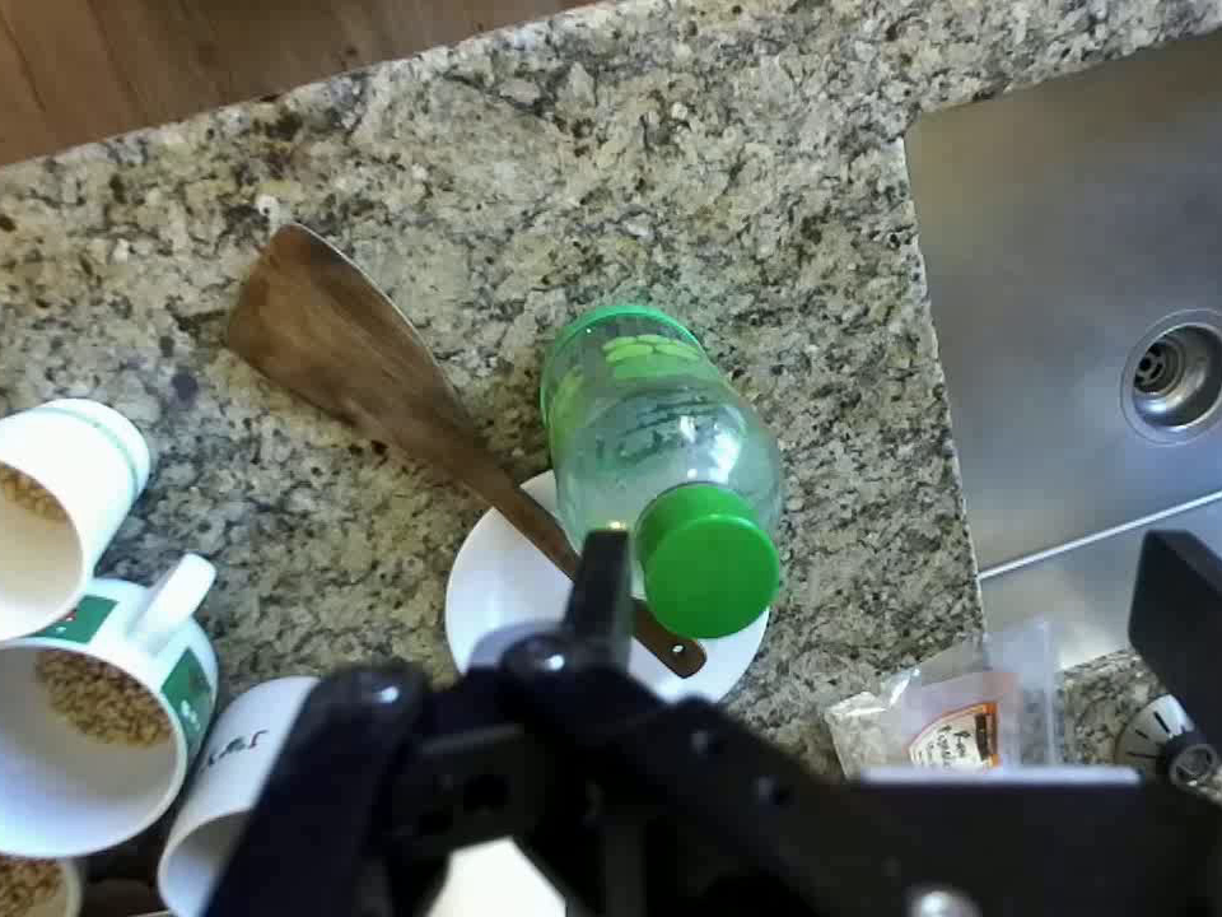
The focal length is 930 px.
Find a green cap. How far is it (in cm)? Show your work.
Position in the image: (705, 552)
Opposite edges: (692, 484), (724, 635)
Apparent size = sqrt((724 - 692)^2 + (635 - 484)^2) = 154 px
Actual size: about 4.7 cm
Distance from the camera = focal length * actual size / apparent size = 930 * 4.7 / 154 = 28.4 cm
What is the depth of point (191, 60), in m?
1.202
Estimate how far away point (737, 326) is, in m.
0.516
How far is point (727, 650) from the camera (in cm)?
57.7
